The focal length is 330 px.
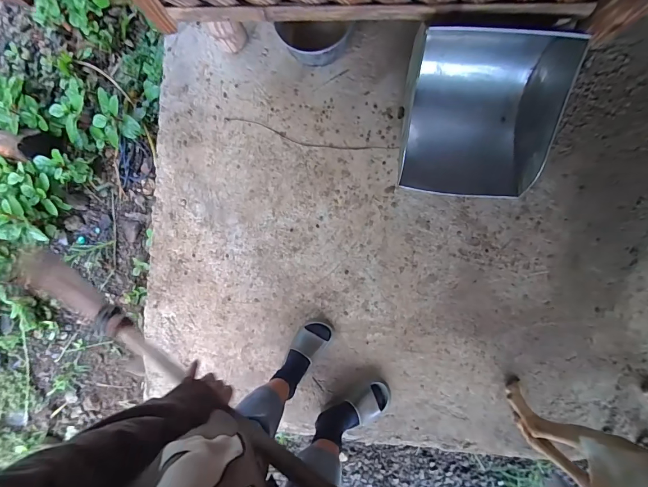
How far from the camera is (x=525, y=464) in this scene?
49.12 inches

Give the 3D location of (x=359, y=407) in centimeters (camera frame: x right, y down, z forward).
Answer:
(11.0, 52.4, 105.8)

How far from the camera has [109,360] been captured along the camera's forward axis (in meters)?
1.410

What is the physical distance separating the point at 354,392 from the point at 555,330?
669mm

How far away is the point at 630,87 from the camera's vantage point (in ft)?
3.726

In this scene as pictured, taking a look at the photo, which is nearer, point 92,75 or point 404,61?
point 404,61

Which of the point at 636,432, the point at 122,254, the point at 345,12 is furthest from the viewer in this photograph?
the point at 122,254

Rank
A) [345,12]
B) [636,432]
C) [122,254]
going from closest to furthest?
[345,12] < [636,432] < [122,254]

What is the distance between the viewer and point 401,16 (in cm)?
86.1

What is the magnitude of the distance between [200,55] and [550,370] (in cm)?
156.4

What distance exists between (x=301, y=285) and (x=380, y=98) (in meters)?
0.682

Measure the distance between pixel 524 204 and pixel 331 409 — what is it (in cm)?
90.1

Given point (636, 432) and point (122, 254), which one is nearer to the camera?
point (636, 432)

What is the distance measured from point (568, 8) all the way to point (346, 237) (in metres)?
0.796

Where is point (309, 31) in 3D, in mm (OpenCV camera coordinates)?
(-50, -702, 1119)

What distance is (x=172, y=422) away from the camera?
40.9 centimetres

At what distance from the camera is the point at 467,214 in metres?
1.106

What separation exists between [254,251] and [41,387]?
120.5 centimetres

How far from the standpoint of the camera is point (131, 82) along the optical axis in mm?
1531

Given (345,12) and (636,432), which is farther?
(636,432)

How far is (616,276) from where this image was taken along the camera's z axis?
3.583ft

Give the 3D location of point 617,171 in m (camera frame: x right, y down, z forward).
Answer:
(0.920, -0.224, 1.100)

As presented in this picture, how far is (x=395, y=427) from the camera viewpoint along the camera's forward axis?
3.575 feet
